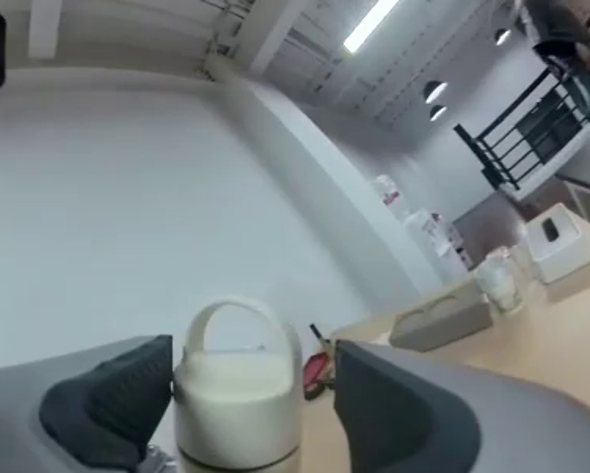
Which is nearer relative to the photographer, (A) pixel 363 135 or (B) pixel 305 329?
(B) pixel 305 329

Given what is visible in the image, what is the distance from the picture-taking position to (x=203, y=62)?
1.66 m

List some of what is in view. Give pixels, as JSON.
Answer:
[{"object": "lid", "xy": [237, 382]}]

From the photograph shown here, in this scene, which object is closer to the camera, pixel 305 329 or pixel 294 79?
pixel 305 329

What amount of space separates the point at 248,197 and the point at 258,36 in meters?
1.42

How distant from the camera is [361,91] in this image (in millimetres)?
4011

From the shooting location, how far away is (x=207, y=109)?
1.50 m

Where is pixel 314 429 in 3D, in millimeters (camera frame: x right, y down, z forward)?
(65, 467, 499)

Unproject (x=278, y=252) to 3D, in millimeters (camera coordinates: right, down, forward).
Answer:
(-80, 79, 1183)

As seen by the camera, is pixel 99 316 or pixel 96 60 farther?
pixel 96 60

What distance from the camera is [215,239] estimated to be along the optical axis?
3.200 feet

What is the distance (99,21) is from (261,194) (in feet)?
5.13

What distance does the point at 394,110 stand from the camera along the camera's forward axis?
16.644 ft

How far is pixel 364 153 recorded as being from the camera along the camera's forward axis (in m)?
3.22

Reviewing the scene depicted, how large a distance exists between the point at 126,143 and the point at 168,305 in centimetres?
80.6

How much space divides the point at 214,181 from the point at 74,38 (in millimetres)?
1367

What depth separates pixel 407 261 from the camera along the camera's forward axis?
1466 mm

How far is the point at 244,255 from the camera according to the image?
1033 millimetres
